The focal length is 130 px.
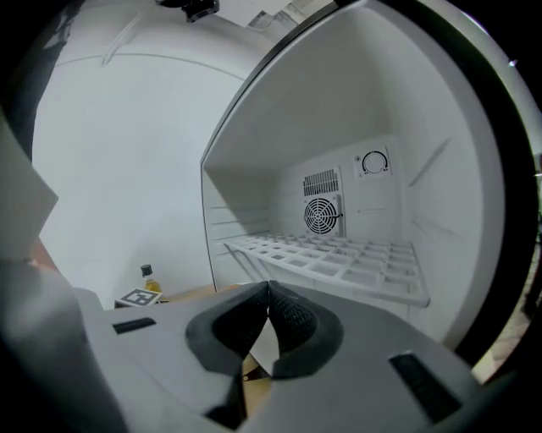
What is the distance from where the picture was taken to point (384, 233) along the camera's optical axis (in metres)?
0.17

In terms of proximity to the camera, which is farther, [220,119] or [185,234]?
[185,234]

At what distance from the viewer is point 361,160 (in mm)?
188

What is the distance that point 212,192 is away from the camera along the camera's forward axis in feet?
0.95

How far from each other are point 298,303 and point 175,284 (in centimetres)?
61.3

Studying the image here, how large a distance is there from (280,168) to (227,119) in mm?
205

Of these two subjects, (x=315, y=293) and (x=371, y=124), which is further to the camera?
(x=371, y=124)

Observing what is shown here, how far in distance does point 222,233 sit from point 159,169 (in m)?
0.43

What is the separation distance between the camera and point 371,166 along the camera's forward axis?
0.18 metres

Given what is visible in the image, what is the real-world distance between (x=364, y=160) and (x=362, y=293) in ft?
0.70

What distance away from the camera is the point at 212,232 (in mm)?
290

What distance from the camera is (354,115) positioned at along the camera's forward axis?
0.410 ft

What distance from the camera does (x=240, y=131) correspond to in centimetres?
16.4

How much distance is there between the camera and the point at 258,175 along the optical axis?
1.140 feet

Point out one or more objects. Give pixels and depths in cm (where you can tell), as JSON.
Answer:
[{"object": "white wire shelf", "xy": [330, 257]}, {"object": "fan grille", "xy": [322, 216], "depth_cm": 25.8}]

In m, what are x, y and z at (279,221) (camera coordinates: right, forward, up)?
(0.022, 0.363, -0.014)

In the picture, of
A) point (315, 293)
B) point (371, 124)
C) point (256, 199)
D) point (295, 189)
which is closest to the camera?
point (315, 293)

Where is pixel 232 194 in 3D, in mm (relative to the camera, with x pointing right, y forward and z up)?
(-99, 315, 59)
